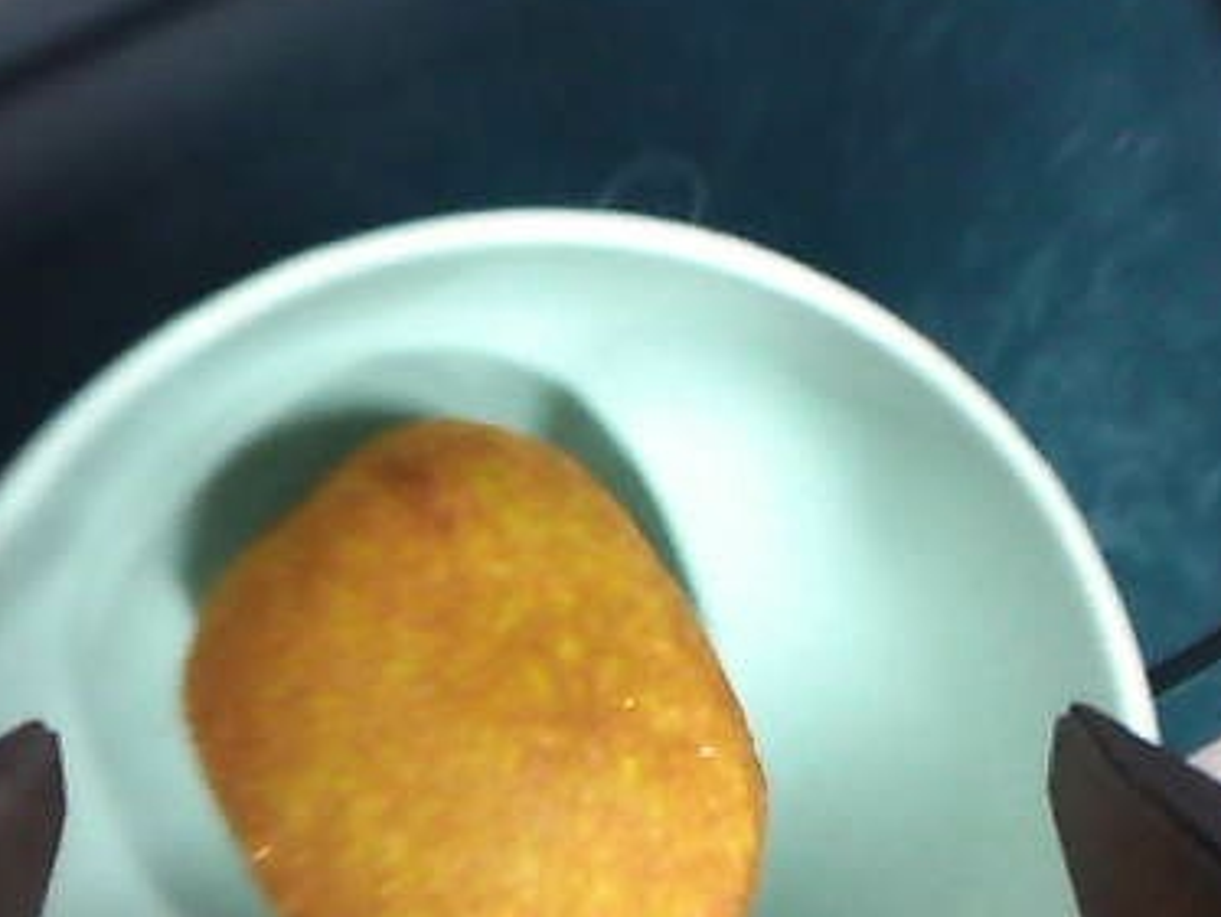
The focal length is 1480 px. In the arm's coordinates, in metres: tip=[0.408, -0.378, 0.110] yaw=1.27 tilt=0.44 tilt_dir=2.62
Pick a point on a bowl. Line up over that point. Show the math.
Bowl: pixel (889, 569)
Where the gripper would land: (542, 704)
Offset right in the picture ≈ 0.044 m
Offset up in the picture ≈ 0.013 m
Picture right, in the arm's axes = (cos(yaw), sin(yaw)) = (cos(1.27), sin(1.27)) = (0.296, 0.955)
Picture up, in the arm's axes = (-sin(yaw), cos(yaw)) = (-0.955, 0.296)
Move = offset right * picture right + offset up * picture up = 0.044 * (0.296, 0.955) + 0.013 * (-0.955, 0.296) = (0.001, 0.046) m
Goal = tip + move = (0.408, -0.378) + (0.001, 0.046) = (0.409, -0.332) m
Length of the move = sqrt(0.001^2 + 0.046^2) = 0.046 m
Already lined up (within 0.02 m)? 0.046 >= 0.02, so no
